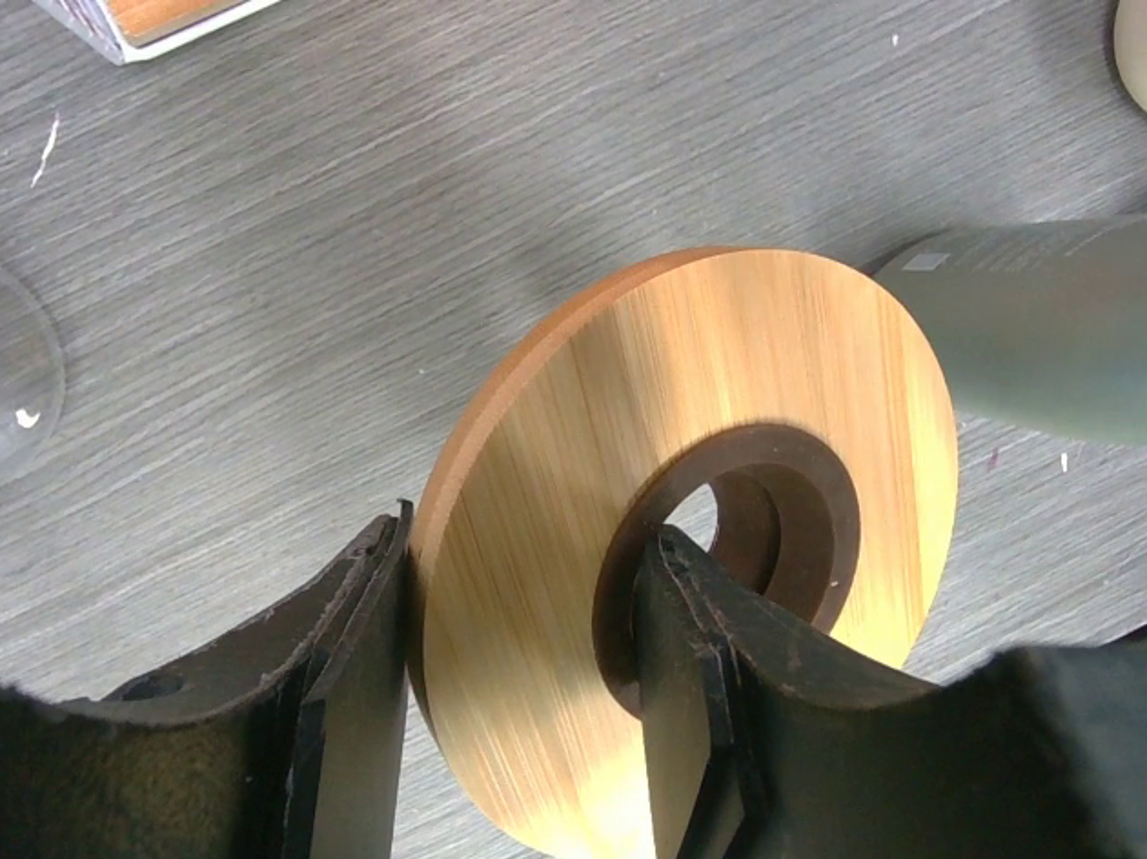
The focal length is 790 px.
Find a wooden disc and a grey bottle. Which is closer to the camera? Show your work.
Wooden disc: pixel (718, 341), depth ~ 12.8 cm
Grey bottle: pixel (1098, 323), depth ~ 20.6 cm
Compare the depths: 12.8 < 20.6
Closer to the camera: wooden disc
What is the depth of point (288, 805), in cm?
6.8
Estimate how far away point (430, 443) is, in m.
0.30
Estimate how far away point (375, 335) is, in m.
0.29
